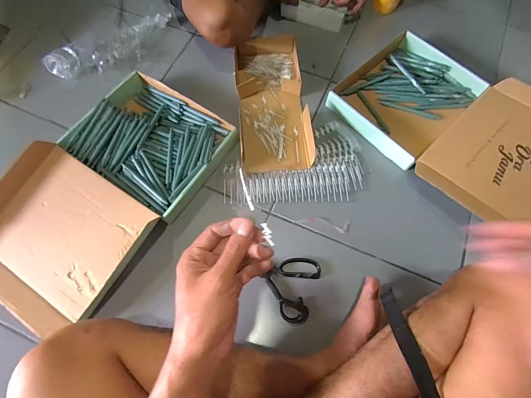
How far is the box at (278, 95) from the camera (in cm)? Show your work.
Endpoints: (269, 36), (279, 170)
Real span: about 33.1 cm
Span in the image = sqrt((279 - 269)^2 + (170 - 36)^2) = 134 px
Focal length: about 300 px
Distance from the camera = focal length * real span / span in the image = 300 * 33.1 / 134 = 74.1 cm
